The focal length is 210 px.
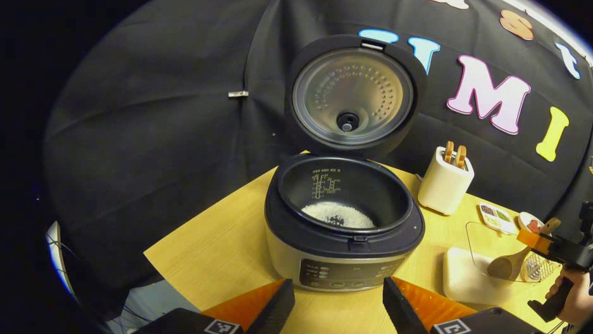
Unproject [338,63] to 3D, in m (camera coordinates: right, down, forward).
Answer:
(0.053, -0.181, 0.267)

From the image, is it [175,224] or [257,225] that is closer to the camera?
[257,225]

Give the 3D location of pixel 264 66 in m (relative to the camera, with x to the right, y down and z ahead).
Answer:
(-0.177, -0.539, 0.844)

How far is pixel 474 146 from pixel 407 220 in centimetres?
64.6

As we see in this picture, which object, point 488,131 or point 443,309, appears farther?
point 488,131

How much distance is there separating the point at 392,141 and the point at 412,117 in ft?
0.211

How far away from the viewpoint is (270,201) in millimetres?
253

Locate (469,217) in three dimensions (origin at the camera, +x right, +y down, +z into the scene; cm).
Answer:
(52.6, 16.3, 43.3)

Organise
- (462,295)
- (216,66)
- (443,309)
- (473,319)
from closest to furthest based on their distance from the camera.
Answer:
(473,319) < (443,309) < (462,295) < (216,66)

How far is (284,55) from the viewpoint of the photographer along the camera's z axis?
31.71 inches

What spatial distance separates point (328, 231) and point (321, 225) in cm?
1.1

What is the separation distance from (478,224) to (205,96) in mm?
1113

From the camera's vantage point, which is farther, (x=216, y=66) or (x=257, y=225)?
(x=216, y=66)

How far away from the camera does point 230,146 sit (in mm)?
938

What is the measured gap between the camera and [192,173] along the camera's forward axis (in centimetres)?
79.1

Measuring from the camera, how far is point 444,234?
0.373 metres

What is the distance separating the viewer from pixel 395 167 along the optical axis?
736mm

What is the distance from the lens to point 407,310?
0.071 metres

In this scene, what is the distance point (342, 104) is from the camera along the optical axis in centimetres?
32.3

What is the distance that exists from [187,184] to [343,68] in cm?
77.6

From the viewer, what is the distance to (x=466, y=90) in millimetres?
505

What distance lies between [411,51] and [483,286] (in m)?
0.868

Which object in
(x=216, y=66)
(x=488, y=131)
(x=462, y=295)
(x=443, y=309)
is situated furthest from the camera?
(x=216, y=66)
